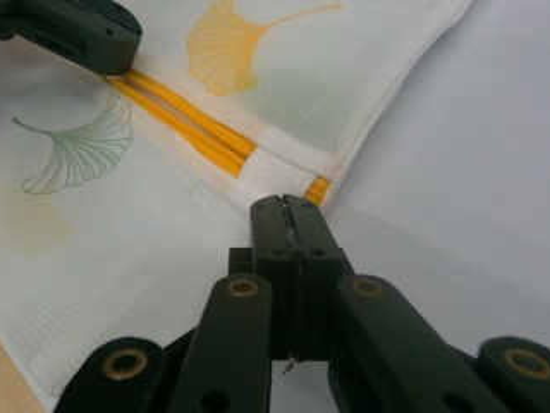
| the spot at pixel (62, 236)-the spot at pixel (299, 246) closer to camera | spot at pixel (299, 246) |
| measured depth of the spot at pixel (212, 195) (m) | 0.122 |
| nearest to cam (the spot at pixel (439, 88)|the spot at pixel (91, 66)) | spot at pixel (439, 88) |
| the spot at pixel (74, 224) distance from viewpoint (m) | 0.133 |
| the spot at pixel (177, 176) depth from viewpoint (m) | 0.129 |
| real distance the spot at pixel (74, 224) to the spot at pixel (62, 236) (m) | 0.006 |
